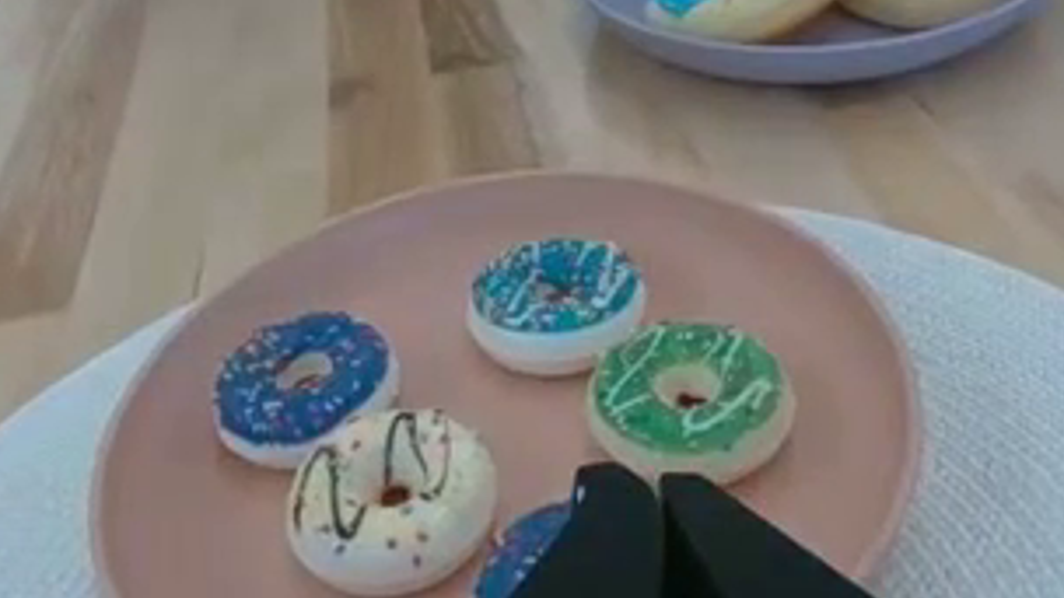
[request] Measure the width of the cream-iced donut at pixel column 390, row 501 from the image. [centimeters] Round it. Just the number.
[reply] 5
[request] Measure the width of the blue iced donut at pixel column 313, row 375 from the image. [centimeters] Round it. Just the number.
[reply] 5
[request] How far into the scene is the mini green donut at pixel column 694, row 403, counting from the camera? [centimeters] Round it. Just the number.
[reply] 28
